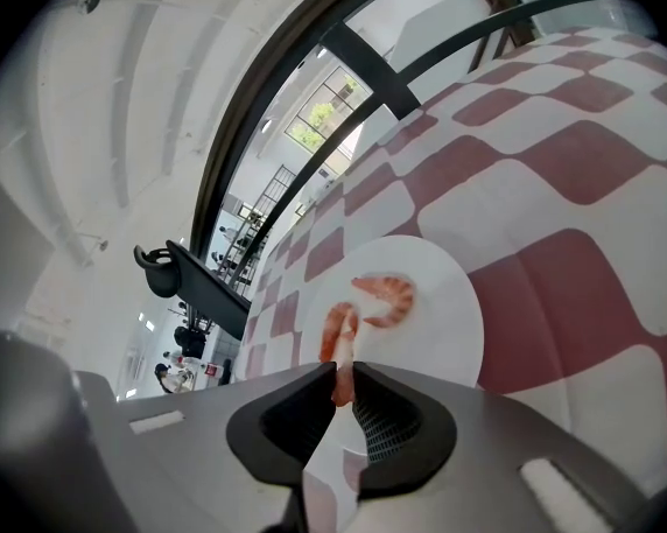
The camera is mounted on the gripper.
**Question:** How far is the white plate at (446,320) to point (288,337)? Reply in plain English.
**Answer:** Best guess: 19.5 centimetres.

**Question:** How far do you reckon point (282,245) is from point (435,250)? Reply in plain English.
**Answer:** Roughly 42.0 centimetres in a straight line.

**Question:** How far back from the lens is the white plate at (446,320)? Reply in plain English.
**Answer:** Estimated at 7.8 centimetres.

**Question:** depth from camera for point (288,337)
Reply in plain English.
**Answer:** 22.0 centimetres from the camera.

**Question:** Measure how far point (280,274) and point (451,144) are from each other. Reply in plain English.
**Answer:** It comes to 35.1 centimetres.

